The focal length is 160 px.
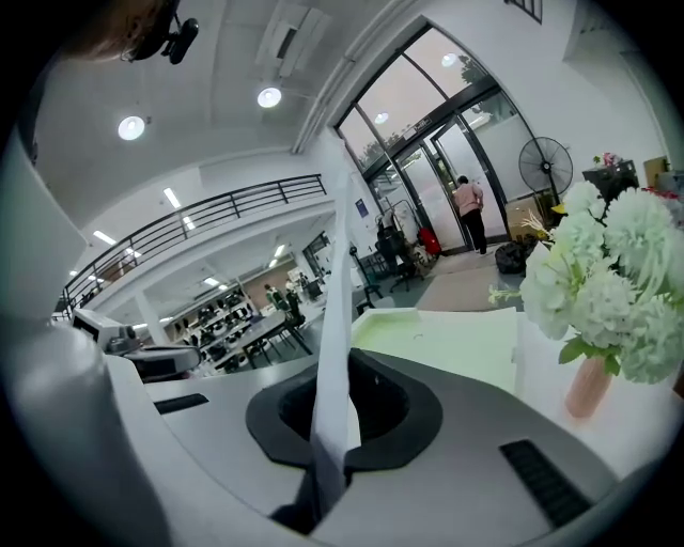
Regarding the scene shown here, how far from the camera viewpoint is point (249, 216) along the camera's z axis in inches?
123.03

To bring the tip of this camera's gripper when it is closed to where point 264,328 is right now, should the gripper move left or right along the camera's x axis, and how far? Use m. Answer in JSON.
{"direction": "left", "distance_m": 0.979}

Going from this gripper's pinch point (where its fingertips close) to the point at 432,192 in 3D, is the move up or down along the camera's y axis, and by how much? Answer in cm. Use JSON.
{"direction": "up", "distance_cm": 165.3}

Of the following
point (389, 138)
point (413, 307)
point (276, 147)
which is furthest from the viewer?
point (276, 147)

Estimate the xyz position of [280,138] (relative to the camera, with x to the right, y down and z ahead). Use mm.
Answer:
(-2097, -4061, 3832)

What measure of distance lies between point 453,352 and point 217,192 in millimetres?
4843

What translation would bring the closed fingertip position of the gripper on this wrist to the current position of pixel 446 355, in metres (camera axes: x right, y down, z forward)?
(0.233, 0.141, 0.216)

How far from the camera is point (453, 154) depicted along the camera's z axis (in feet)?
7.238

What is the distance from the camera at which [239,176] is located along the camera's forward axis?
10.917 ft

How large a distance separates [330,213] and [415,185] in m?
2.622

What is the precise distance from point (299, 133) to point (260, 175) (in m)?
1.628

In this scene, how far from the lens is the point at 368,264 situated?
4584 millimetres

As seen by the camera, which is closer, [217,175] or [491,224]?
[491,224]

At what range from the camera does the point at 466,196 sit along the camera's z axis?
7.312ft

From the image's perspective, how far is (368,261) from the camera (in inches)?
177.05

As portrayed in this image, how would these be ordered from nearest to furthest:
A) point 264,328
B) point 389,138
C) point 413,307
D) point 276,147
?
1. point 264,328
2. point 413,307
3. point 389,138
4. point 276,147

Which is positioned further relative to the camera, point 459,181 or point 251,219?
point 251,219

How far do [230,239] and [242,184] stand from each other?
5.250 feet

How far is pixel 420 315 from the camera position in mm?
534

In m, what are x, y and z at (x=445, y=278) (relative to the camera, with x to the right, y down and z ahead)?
(1.523, 0.092, 2.375)

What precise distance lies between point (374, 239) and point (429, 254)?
1531 mm

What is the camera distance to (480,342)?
11.38 inches

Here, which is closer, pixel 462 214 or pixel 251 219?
pixel 462 214

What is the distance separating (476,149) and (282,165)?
4736mm

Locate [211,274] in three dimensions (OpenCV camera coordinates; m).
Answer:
(-4.156, 0.045, 3.969)

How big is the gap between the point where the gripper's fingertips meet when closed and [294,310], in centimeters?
377.0

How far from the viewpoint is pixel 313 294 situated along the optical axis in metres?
5.787
